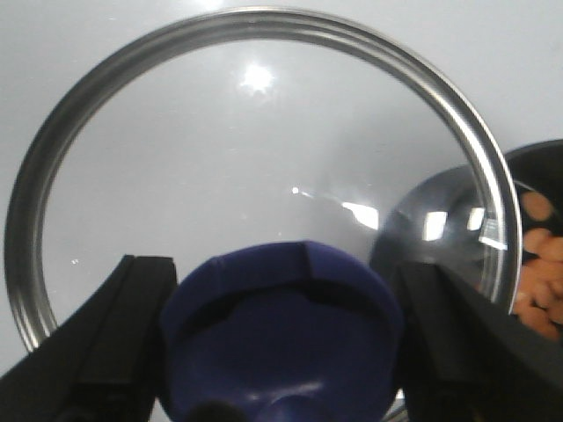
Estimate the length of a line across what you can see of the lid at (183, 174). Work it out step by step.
Physical size ≈ 17.5 cm
Opposite edges: (14, 189), (496, 147)
Size in pixels = √((496 − 14)² + (189 − 147)²) = 484 px
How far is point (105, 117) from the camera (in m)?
0.279
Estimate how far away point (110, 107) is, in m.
0.280
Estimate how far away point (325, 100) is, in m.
0.293
